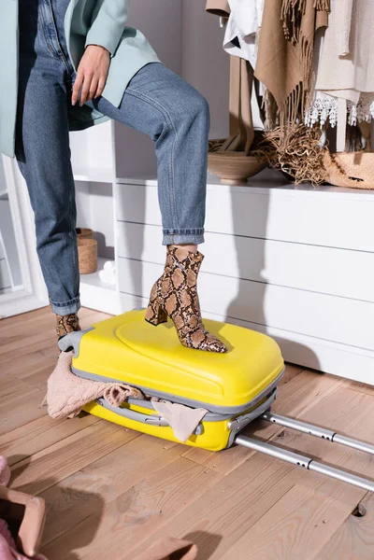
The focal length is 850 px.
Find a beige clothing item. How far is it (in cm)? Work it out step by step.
Pixel: (80, 390)
Endpoints: (47, 388), (143, 395)
Span in the image = √((143 − 47)² + (395 − 388)²) = 96 px
Actual span ≈ 23.4 cm
Depth = focal length × actual span / span in the image = 850 × 23.4 / 96 = 207.2 cm
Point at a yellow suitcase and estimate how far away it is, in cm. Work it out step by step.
Pixel: (180, 375)
Endpoints: (61, 342), (276, 392)
Span in the image = √((276 − 61)² + (392 − 342)²) = 221 px
Actual span ≈ 51.4 cm
Depth = focal length × actual span / span in the image = 850 × 51.4 / 221 = 197.7 cm
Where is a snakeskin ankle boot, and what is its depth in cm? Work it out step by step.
Pixel: (181, 301)
Endpoints: (168, 245), (195, 349)
Span in the image = √((195 − 168)² + (349 − 245)²) = 107 px
Actual span ≈ 25.2 cm
Depth = focal length × actual span / span in the image = 850 × 25.2 / 107 = 200.2 cm
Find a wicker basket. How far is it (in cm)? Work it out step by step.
Pixel: (87, 256)
Endpoints: (86, 239), (88, 273)
Span in the image = √((88 − 86)² + (273 − 239)²) = 34 px
Actual span ≈ 12.3 cm
Depth = focal length × actual span / span in the image = 850 × 12.3 / 34 = 307.5 cm
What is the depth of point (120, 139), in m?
2.74
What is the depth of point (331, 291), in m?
2.30
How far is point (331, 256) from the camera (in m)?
2.28
